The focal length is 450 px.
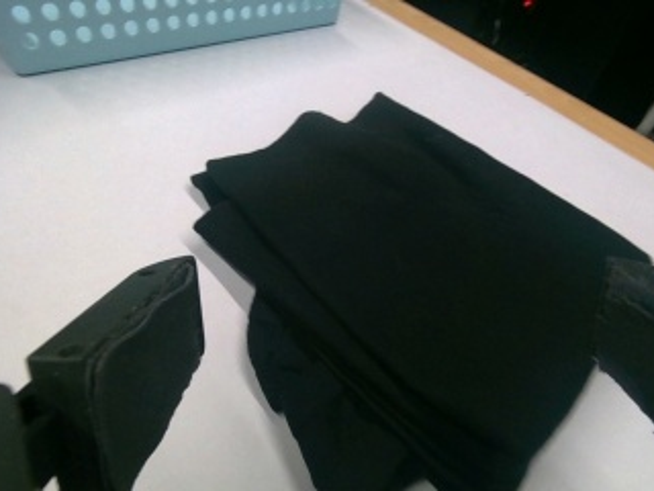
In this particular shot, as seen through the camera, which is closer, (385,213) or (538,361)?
(538,361)

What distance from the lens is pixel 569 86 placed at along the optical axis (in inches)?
62.53

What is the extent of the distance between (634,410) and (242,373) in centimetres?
17.7

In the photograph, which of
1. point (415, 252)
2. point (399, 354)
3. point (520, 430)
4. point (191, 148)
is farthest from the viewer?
point (191, 148)

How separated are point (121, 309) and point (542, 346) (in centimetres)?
15.1

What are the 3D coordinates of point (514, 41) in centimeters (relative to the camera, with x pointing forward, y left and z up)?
(185.9, -80.9, 88.0)

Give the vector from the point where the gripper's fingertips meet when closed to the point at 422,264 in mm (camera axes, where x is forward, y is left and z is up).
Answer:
(86, -26, -2)

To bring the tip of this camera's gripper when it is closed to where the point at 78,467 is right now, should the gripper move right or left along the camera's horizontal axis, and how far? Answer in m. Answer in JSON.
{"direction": "left", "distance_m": 0.050}

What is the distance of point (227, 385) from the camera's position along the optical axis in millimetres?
177

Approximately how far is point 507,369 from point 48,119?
27.7 centimetres

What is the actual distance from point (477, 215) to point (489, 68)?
0.287 metres

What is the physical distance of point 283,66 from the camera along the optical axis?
352mm

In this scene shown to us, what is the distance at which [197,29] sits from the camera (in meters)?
0.337

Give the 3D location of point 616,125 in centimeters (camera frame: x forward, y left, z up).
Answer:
(41.7, -28.5, 11.8)

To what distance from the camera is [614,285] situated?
3.20 inches

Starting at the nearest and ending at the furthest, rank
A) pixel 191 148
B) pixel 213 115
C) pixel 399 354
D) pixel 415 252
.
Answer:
pixel 399 354 < pixel 415 252 < pixel 191 148 < pixel 213 115

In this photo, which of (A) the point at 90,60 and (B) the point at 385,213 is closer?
(B) the point at 385,213

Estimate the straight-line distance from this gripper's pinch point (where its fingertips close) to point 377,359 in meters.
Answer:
0.064

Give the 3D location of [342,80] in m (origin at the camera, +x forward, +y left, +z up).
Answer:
(0.350, -0.013, 0.130)

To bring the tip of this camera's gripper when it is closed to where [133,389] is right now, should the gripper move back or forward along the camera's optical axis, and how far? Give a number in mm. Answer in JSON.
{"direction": "back", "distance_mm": 43}

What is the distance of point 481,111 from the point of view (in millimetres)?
353

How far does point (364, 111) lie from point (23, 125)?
198 millimetres

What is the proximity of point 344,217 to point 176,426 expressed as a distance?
11.4cm

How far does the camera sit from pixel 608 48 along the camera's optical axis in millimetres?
1395

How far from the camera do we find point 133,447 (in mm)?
68

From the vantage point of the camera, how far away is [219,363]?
0.600 feet

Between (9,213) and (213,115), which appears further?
(213,115)
